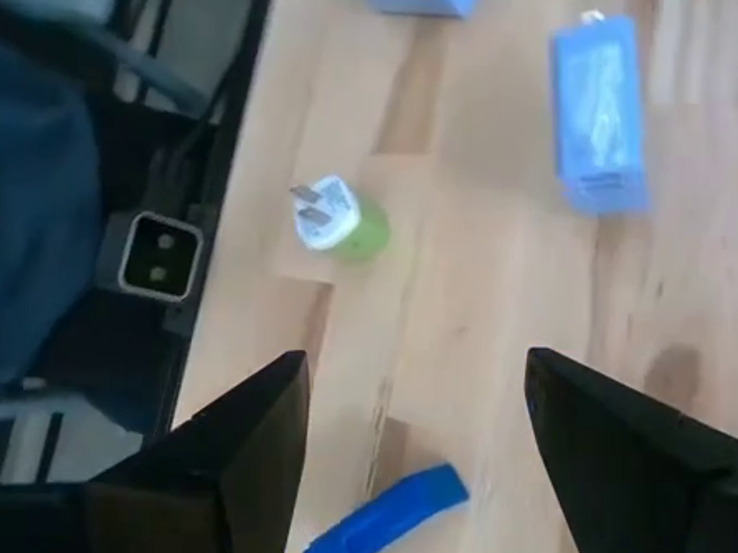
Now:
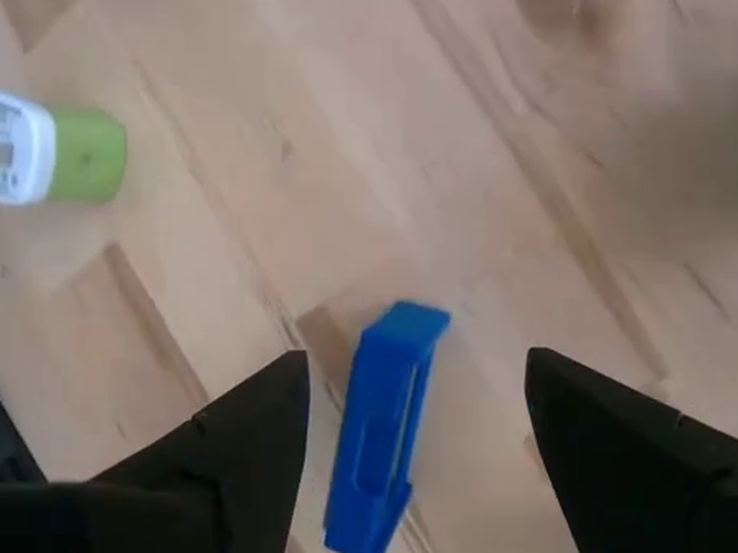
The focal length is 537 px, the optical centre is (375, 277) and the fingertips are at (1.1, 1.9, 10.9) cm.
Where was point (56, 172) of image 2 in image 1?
[338, 244]
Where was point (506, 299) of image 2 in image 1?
[504, 523]
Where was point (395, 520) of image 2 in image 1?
out of view
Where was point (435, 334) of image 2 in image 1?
[448, 504]
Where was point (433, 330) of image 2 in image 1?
[449, 501]
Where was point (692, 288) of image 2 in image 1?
out of view
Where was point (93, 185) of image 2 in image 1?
[349, 255]
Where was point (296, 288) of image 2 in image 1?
[403, 400]
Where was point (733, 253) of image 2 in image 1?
out of view
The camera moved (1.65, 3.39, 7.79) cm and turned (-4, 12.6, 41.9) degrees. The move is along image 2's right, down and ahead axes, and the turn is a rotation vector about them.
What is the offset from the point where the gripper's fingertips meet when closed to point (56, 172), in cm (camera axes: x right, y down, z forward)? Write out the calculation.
Same point in image 1: (338, 244)
Lens distortion: small
With the camera's turn undone = (338, 244) rotated by (4, -12.6, -41.9) degrees = (199, 285)
Parallax in x = 199 - 56 = 143 px
Pixels from centre = 199 - 375 = -176 px
Depth = (focal length * move right - pixels from centre * move ahead) / parallax = (537 * 1.65 - (-176) * 7.79) / 143 = (886.05 - (-1371.04)) / 143 = 2257.09 / 143 = 15.8 cm
Right of the camera = (x - centre x) * depth / focal length = (56 - 375) * 15.8 / 537 = -9.4 cm
Down from the camera = (y - centre y) * depth / focal length = (172 - 277) * 15.8 / 537 = -3.1 cm
Offset = (right, down, depth) - fingertips = (-9.4, -3.1, 15.8) - (1.1, 1.9, 10.9) = (-10.5, -5.0, 4.9) cm
Between the fingers? no
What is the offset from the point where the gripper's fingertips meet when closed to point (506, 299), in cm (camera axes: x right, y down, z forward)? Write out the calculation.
Same point in image 1: (504, 523)
Lens distortion: small
With the camera's turn undone = (504, 523) rotated by (4, -12.6, -41.9) degrees = (499, 373)
Parallax in y = 373 - 299 = 74 px
Pixels from centre = 373 - 277 = 96 px
Depth = (focal length * move down - pixels from centre * move ahead) / parallax = (537 * 3.39 - 96 * 7.79) / 74 = (1820.43 - 747.84) / 74 = 1072.59 / 74 = 14.5 cm
Right of the camera = (x - centre x) * depth / focal length = (506 - 375) * 14.5 / 537 = 3.5 cm
Down from the camera = (y - centre y) * depth / focal length = (299 - 277) * 14.5 / 537 = 0.6 cm
Offset = (right, down, depth) - fingertips = (3.5, 0.6, 14.5) - (1.1, 1.9, 10.9) = (2.4, -1.3, 3.6) cm
Between the fingers? no
